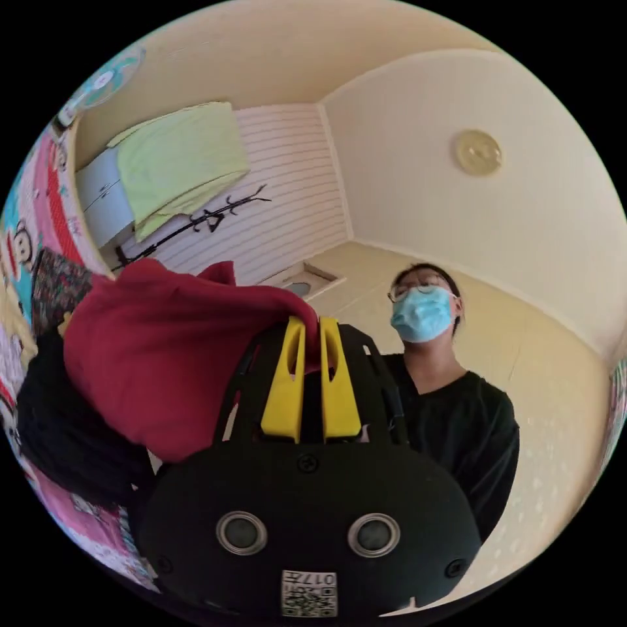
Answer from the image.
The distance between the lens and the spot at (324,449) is 2.0 inches.
